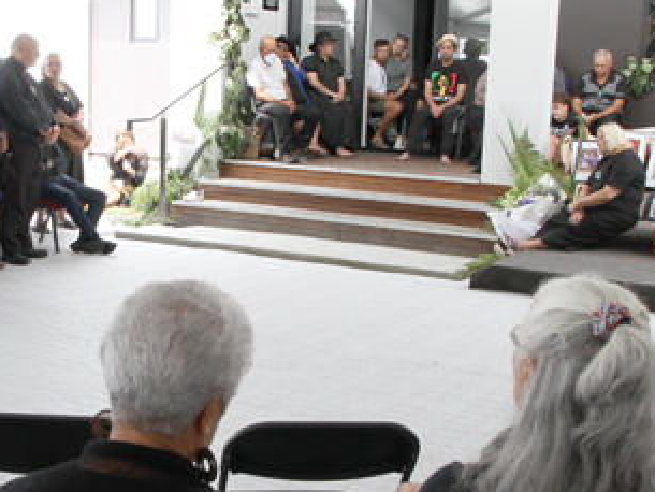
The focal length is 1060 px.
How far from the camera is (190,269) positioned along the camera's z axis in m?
8.03

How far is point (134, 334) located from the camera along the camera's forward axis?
1625 millimetres

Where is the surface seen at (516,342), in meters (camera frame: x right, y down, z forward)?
(0.29, 0.15, 1.70)

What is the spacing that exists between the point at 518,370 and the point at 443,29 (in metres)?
12.0

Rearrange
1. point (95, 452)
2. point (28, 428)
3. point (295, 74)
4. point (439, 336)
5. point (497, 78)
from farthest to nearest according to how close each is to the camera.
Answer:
point (295, 74), point (497, 78), point (439, 336), point (28, 428), point (95, 452)

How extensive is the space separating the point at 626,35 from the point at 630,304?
441 inches

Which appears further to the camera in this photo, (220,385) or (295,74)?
(295,74)

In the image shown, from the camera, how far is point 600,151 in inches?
321

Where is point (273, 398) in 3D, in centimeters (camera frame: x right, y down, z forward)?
(-26, 71, 491)

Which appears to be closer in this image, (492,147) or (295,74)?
(492,147)

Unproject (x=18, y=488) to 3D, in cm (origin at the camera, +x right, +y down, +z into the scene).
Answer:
(-44, 35, 147)

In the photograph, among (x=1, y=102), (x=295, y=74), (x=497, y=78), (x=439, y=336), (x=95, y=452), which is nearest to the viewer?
(x=95, y=452)

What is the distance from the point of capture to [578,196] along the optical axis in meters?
8.13

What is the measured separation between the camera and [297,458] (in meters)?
2.49

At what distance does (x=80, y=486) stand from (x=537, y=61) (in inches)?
319

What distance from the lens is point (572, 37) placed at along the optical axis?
12.5 meters

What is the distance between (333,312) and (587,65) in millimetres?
6752

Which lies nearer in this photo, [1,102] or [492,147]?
[1,102]

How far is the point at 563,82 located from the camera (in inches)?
454

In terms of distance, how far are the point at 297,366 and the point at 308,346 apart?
0.41 m

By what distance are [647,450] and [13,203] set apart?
22.8 feet

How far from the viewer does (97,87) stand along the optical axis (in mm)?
13856

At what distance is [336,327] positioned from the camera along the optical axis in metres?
6.35
